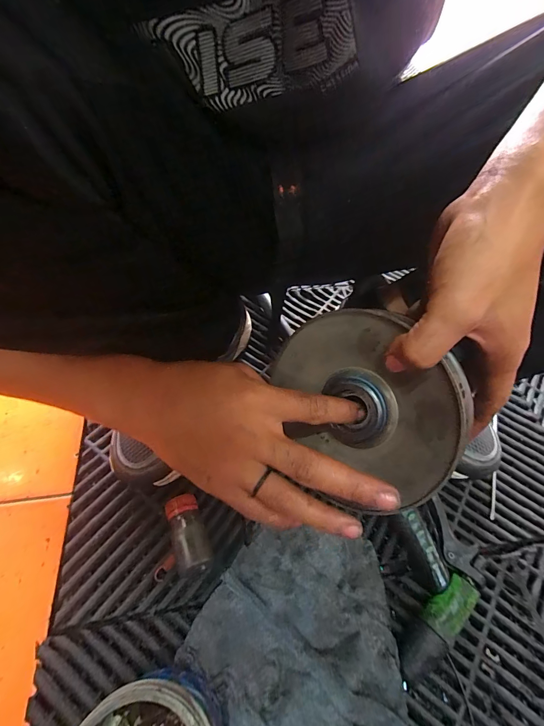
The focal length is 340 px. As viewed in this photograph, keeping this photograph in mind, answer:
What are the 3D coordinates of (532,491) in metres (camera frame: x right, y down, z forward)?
(0.311, 0.154, 0.406)

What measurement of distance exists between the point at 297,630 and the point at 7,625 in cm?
26.1

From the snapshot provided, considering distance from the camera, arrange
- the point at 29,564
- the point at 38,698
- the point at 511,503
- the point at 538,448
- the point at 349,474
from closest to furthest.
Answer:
the point at 349,474, the point at 38,698, the point at 29,564, the point at 511,503, the point at 538,448

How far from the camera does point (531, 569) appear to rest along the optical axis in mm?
358

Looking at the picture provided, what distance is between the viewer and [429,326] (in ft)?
0.588

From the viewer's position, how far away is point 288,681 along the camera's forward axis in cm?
28.6

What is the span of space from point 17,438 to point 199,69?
42.7 cm

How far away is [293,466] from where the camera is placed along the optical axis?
0.627 feet

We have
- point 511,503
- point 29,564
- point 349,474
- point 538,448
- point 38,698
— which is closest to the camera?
point 349,474

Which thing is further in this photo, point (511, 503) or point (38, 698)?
point (511, 503)

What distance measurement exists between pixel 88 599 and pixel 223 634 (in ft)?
0.431

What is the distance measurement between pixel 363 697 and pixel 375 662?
25 mm

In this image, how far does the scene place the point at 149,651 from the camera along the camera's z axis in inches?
12.13

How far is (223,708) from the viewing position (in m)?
0.278

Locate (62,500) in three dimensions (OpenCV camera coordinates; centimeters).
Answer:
(-22.8, 14.9, 37.1)

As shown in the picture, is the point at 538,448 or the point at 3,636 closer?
the point at 3,636

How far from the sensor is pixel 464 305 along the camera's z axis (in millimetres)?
171

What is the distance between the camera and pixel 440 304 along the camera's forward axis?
0.177 m

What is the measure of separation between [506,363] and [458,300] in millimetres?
63

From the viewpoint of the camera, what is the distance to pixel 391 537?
0.370 m

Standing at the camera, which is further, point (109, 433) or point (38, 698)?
point (109, 433)

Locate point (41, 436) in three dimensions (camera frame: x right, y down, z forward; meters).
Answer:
(-0.274, 0.087, 0.404)

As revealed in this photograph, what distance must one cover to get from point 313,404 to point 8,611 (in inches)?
13.75
